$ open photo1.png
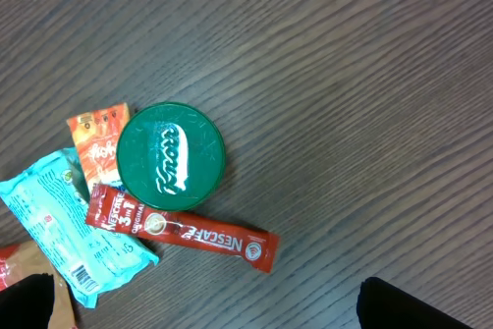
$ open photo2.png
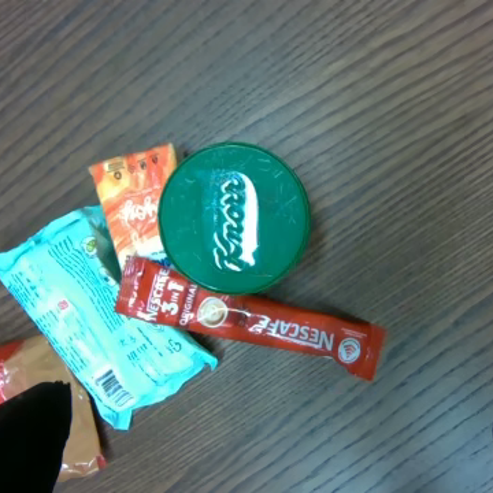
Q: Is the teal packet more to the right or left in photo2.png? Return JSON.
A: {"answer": "left"}
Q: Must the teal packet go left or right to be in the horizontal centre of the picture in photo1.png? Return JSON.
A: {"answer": "right"}
